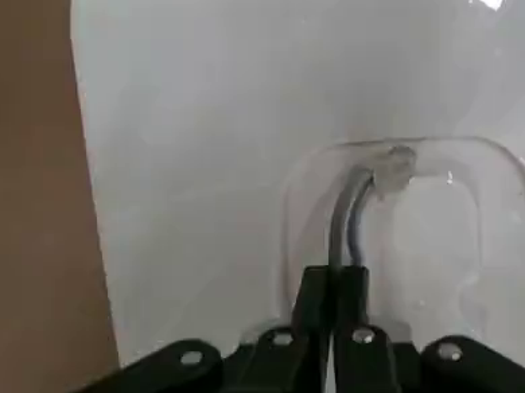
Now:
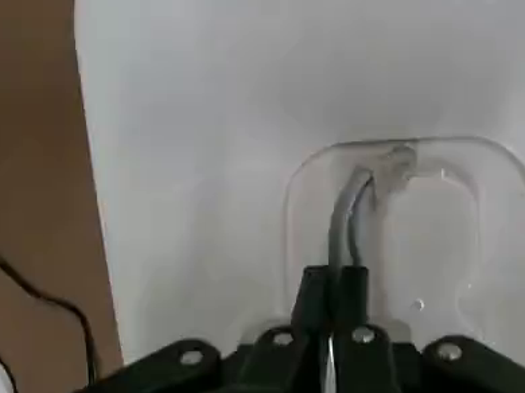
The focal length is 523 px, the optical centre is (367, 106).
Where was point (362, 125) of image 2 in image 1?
hidden
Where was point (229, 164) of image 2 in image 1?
out of view
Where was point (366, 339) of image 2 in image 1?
on the gripper
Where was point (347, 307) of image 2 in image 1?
on the gripper
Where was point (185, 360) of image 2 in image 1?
on the gripper
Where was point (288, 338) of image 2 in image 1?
on the gripper
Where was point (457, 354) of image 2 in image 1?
on the gripper
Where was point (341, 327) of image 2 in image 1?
on the gripper
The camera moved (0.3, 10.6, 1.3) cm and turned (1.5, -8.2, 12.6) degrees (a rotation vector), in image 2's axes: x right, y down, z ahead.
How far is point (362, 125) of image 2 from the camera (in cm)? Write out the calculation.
Same point in image 1: hidden, so can't triangulate
Depth by eye ≈ 17.8 cm
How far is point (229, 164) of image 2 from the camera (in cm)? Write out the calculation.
Same point in image 1: out of view, so can't triangulate
Depth by eye ≈ 17.7 cm
